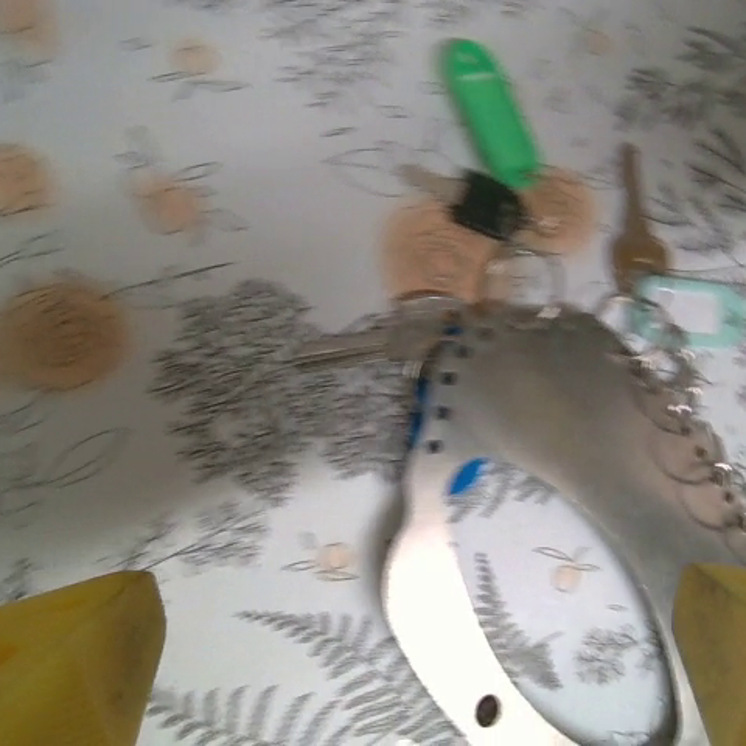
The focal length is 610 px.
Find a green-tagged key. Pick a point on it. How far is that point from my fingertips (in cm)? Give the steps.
Where the fingertips would meet: at (417, 595), depth: about 9.4 cm
Green-tagged key: at (474, 78), depth: about 18.4 cm
Forward = object depth - fingertip depth = 18.4 - 9.4 = 9.0 cm
Right of the fingertips: about 1.9 cm
Down from the fingertips: about -12.5 cm
Distance = sqrt(forward^2 + right^2 + down^2) = sqrt(9.0^2 + 1.9^2 + (-12.5)^2) = 15.5 cm
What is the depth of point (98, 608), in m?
0.077
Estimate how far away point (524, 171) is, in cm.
18.8
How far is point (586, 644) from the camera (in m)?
0.188
